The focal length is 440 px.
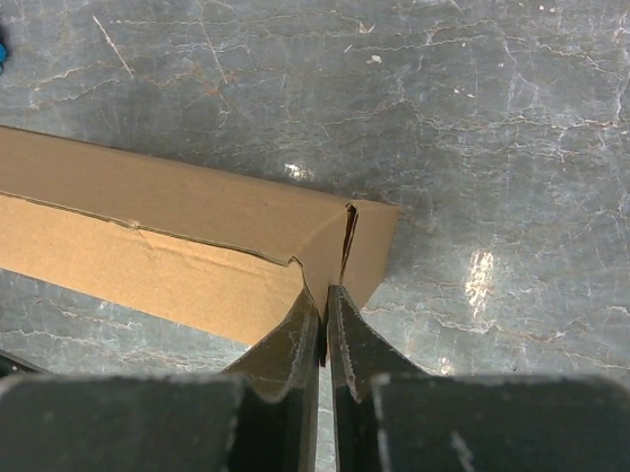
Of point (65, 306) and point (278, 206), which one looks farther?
point (65, 306)

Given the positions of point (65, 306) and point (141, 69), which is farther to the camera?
point (65, 306)

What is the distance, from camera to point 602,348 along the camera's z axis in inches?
11.91

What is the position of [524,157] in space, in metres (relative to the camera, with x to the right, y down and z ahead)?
(0.148, -0.056, 0.306)

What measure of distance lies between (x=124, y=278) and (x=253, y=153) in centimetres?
19.6

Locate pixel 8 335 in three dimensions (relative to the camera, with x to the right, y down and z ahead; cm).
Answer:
(-30.3, 9.9, 44.5)

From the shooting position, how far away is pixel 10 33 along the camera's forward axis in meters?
0.415

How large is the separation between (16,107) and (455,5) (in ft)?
1.308

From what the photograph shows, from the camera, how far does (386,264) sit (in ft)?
1.111

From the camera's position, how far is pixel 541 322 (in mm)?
312

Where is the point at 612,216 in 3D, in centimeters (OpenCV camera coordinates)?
(20.4, -1.4, 29.4)

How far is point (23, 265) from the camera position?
199 millimetres

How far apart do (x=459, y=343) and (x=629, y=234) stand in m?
0.139

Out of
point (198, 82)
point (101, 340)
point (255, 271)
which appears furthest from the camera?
point (101, 340)

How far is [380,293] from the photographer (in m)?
0.341

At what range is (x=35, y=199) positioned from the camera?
176 millimetres

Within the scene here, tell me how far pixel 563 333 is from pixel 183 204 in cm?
27.9

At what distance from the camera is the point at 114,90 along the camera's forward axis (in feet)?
1.280

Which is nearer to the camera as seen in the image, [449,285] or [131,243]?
[131,243]

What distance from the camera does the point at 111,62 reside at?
38.9 centimetres

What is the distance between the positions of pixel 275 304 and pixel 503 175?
218 millimetres

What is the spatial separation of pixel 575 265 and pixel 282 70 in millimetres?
262

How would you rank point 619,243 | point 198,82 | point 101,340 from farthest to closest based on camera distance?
1. point 101,340
2. point 198,82
3. point 619,243
